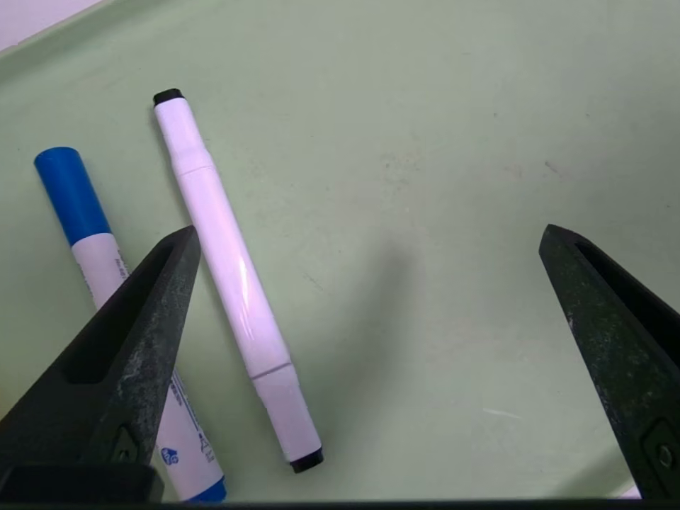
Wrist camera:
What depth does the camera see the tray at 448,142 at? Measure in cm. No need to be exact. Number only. 20
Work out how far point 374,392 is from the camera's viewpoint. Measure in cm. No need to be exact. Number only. 18
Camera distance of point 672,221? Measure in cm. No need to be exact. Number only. 20
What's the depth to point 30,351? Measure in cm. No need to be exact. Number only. 18
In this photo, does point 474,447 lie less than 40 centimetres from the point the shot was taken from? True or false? True
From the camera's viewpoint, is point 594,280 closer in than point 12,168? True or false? True
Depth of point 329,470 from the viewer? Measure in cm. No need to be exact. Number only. 18
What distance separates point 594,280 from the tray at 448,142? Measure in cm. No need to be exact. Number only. 11
